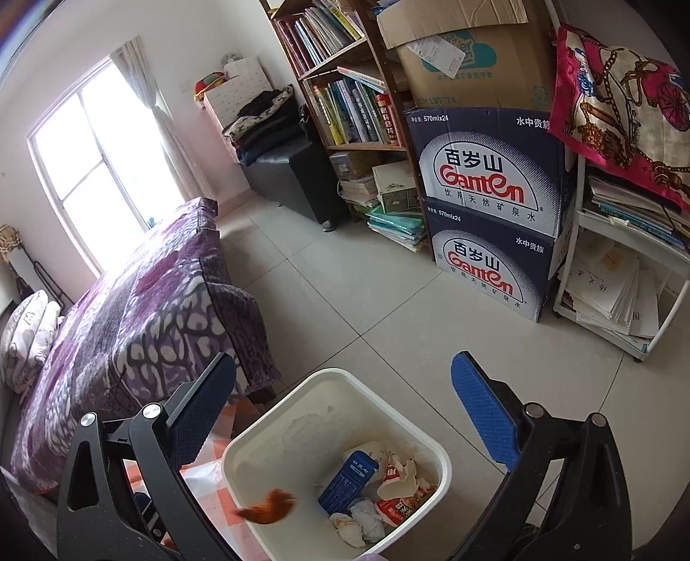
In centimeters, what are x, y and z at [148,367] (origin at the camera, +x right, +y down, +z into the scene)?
(-38.8, 16.8, 39.8)

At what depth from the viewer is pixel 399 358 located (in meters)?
0.61

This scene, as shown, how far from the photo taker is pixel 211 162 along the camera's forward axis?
1952mm

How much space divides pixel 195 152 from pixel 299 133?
3.609 feet

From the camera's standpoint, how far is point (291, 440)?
0.34 m

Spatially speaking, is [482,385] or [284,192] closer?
[482,385]

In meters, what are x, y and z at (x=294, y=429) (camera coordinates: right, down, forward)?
(-0.072, 0.211, 0.334)

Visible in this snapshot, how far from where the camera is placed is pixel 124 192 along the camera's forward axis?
5.491 ft

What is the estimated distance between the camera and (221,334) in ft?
1.48

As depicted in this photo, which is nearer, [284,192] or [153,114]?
[284,192]

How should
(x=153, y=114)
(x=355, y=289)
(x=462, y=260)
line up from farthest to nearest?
(x=153, y=114) → (x=355, y=289) → (x=462, y=260)

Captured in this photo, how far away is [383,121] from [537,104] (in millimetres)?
458

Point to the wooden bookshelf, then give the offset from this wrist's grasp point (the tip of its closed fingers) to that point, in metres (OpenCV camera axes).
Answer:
(345,108), offset (0.000, -0.626, 0.639)

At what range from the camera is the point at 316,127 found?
904 millimetres

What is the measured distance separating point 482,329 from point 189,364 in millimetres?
638

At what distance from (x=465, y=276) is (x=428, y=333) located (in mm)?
199

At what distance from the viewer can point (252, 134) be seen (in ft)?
4.52

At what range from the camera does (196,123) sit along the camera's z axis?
5.645 feet

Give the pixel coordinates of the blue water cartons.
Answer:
(487, 173)
